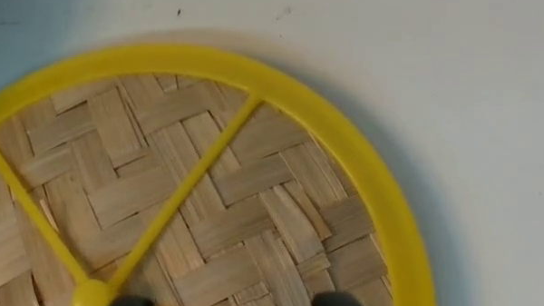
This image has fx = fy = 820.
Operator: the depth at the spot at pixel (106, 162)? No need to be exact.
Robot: 31 centimeters, roughly.
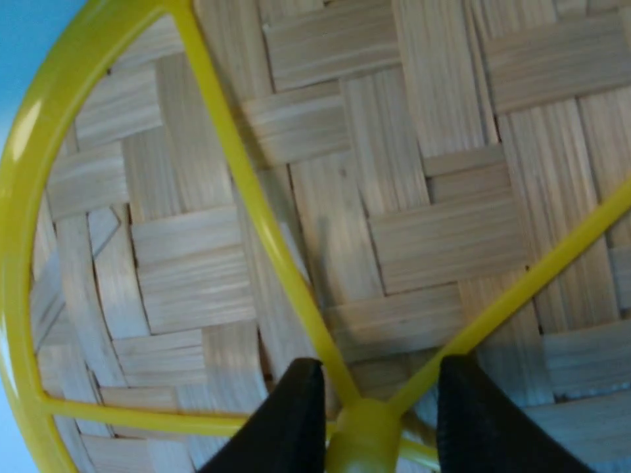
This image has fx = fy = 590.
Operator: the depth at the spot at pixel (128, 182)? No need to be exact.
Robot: 14 centimeters, roughly.
